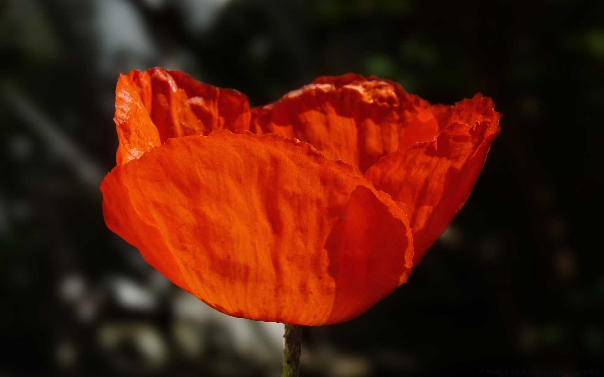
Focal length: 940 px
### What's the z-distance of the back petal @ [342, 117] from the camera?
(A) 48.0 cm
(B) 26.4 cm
B

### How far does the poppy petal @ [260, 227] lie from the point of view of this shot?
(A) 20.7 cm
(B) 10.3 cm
A

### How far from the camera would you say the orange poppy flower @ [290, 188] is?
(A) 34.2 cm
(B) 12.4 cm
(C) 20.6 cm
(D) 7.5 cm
C

